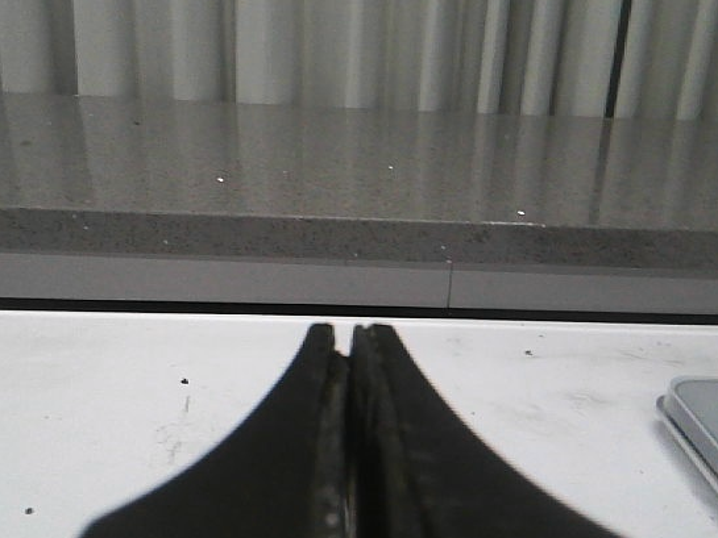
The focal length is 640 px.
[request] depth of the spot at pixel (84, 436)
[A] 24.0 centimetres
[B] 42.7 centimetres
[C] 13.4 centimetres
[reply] [B] 42.7 centimetres
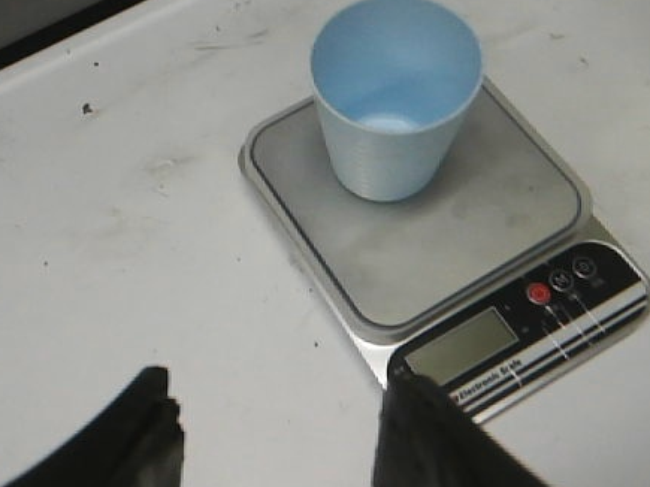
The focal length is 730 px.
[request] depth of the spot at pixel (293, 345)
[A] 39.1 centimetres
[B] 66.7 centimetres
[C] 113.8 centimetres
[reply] [A] 39.1 centimetres
